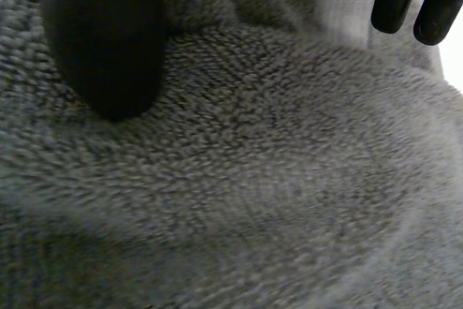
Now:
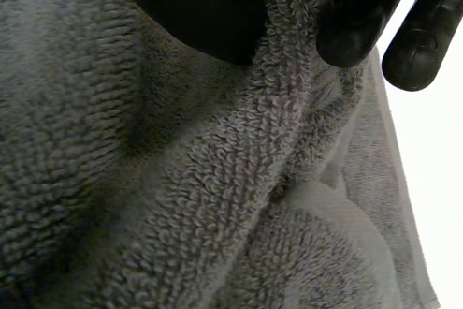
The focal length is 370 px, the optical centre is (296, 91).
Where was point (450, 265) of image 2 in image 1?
out of view
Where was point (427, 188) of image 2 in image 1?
out of view
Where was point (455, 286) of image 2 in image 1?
out of view
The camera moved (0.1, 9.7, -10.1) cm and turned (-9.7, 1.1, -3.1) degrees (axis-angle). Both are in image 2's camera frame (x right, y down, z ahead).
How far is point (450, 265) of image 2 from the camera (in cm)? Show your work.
Same point in image 1: out of view, so can't triangulate
Estimated depth: about 30.2 cm
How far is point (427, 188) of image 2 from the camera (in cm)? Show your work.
Same point in image 1: out of view, so can't triangulate
Estimated depth: about 31.8 cm
